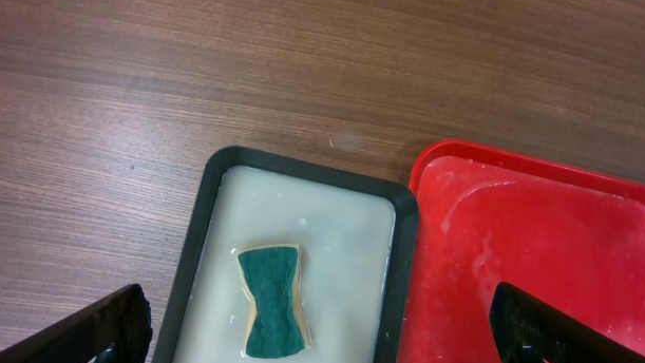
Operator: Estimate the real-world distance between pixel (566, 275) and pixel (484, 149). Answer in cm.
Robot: about 15.2 cm
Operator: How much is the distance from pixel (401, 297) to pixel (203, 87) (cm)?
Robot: about 27.3 cm
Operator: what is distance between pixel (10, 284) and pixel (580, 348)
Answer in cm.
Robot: about 38.8 cm
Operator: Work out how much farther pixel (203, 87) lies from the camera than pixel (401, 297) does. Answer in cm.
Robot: about 4.5 cm
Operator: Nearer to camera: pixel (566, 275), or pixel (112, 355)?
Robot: pixel (112, 355)
